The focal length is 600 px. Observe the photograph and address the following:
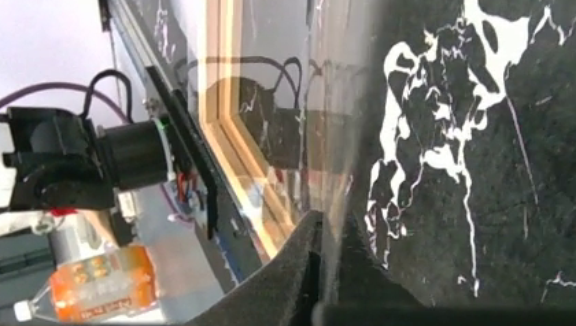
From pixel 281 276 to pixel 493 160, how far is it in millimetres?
100

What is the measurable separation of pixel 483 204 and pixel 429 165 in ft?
0.094

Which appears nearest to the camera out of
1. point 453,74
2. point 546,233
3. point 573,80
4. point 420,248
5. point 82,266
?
point 573,80

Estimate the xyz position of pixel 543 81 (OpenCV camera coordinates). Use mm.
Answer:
(67, -21, 148)

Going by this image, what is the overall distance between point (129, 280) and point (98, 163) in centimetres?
47.0

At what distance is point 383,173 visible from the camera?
237 millimetres

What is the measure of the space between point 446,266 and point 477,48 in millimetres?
83

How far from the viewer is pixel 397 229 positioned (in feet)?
0.777

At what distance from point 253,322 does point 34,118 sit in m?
0.494

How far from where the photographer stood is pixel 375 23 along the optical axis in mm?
215

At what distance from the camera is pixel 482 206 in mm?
184

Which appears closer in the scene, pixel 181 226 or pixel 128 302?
pixel 181 226

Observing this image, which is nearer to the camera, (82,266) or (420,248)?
(420,248)

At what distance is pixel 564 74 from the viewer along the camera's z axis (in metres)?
0.141

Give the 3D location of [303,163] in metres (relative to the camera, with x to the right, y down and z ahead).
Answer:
(0.009, 0.000, 0.306)

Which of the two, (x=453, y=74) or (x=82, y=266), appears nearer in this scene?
(x=453, y=74)

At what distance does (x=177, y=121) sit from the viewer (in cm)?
56.9

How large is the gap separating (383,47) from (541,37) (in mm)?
76

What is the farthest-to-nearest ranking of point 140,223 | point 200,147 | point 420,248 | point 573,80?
1. point 140,223
2. point 200,147
3. point 420,248
4. point 573,80

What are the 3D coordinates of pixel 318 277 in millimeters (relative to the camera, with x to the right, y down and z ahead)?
(6, 22, 116)

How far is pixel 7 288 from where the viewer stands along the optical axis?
2632 mm

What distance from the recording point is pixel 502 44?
0.159m

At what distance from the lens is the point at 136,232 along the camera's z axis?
1.122m
